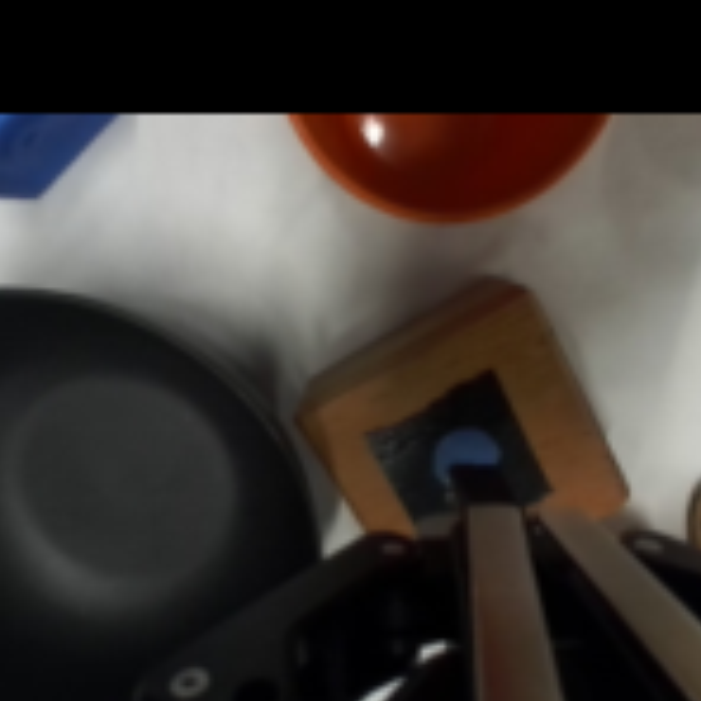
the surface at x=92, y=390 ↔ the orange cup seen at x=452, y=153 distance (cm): 16.2
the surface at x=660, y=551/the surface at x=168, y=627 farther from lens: surface at x=168, y=627
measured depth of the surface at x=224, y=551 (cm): 23.6
